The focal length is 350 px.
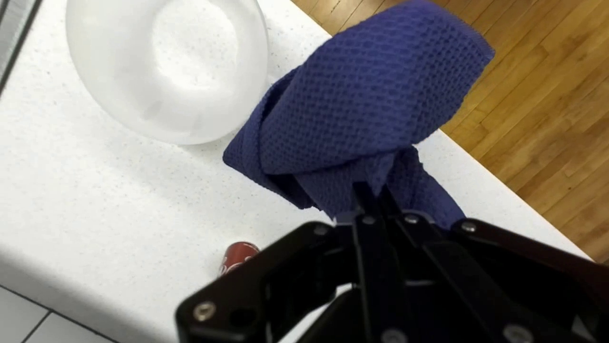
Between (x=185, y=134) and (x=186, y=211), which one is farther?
(x=186, y=211)

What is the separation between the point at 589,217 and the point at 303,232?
172.0 centimetres

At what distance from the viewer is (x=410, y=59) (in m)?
0.131

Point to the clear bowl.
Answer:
[164,76]

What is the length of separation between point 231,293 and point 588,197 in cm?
170.4

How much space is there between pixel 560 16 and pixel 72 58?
1.377m

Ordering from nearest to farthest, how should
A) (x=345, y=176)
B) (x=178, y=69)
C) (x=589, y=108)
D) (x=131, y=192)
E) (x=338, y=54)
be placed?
(x=338, y=54), (x=345, y=176), (x=178, y=69), (x=131, y=192), (x=589, y=108)

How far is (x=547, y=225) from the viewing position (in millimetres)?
536

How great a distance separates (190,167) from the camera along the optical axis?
49.1 cm

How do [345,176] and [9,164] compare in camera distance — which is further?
[9,164]

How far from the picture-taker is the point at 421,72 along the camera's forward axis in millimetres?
133

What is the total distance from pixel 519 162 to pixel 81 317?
1.423m

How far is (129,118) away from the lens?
0.412 meters

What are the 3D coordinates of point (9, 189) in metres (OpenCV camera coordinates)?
(-0.430, 0.025, 0.505)

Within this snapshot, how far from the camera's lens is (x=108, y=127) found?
467mm

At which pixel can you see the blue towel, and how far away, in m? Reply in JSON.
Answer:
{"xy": [352, 105], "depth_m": 0.137}

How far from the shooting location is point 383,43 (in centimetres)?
13.1

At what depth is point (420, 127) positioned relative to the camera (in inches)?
5.63

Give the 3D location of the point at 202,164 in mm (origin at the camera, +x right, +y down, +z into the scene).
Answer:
(-146, -11, 489)
